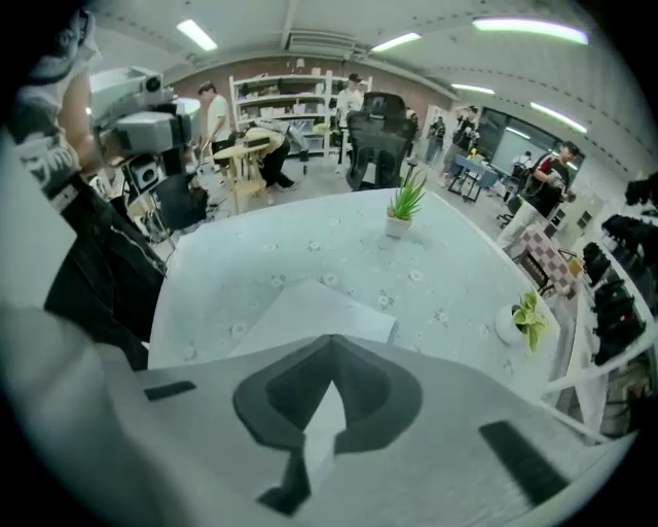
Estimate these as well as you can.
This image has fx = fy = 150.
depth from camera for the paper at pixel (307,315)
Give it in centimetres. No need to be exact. Maybe 20 centimeters.
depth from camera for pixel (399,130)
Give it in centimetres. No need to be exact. Maybe 82 centimeters.
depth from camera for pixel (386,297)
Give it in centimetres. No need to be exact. Maybe 22 centimeters.
